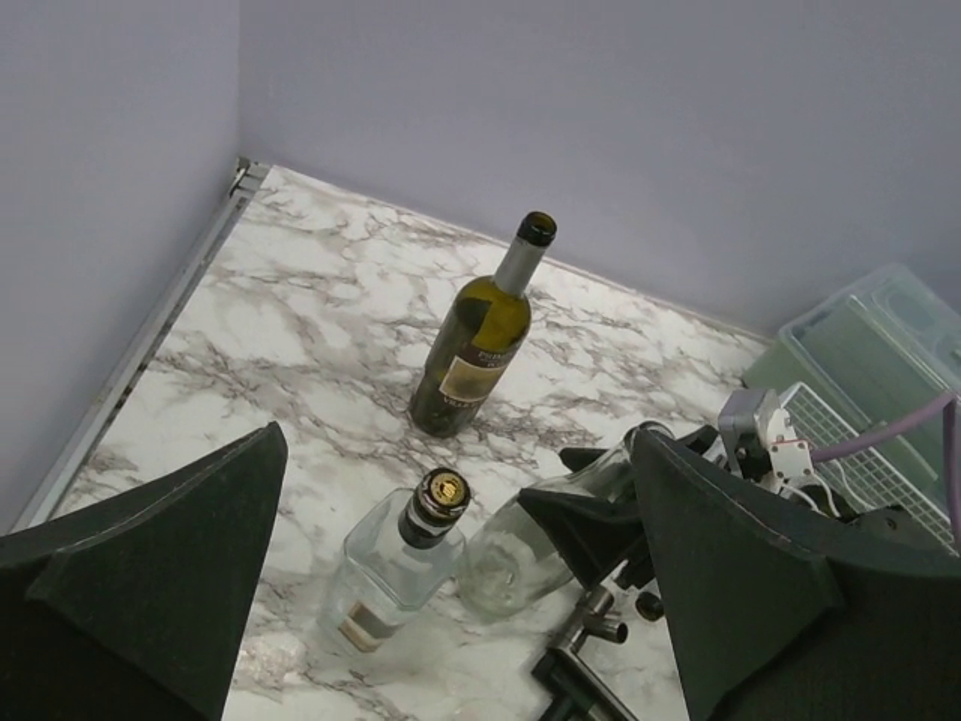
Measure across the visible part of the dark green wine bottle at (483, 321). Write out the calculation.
True size ≈ 6.9 cm
Opposite edges: (453, 306), (521, 340)
Size in pixels = √((521 - 453)² + (340 - 306)²) = 76 px
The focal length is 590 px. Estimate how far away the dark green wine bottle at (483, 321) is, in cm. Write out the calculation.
Depth = focal length · true size / size in pixels = 590 · 6.9 / 76 = 53.6 cm
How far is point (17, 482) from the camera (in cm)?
49.3
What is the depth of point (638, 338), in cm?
87.5
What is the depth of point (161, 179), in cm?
60.2
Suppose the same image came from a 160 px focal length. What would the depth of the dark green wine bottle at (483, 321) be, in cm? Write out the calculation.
Depth = focal length · true size / size in pixels = 160 · 6.9 / 76 = 14.5 cm
